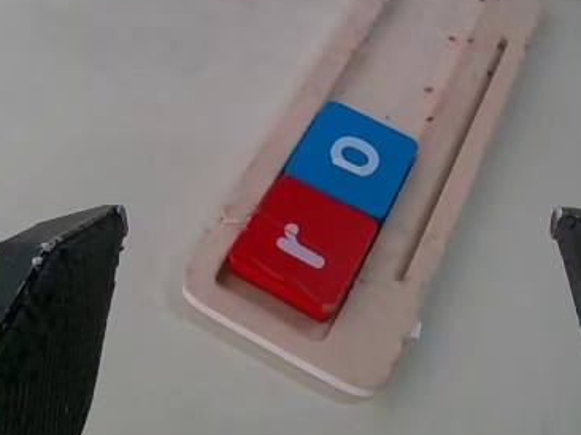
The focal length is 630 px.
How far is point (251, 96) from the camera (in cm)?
19.3
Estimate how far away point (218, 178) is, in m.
0.176
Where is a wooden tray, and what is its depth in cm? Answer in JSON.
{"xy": [423, 59], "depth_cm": 21.1}
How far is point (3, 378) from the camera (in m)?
0.063
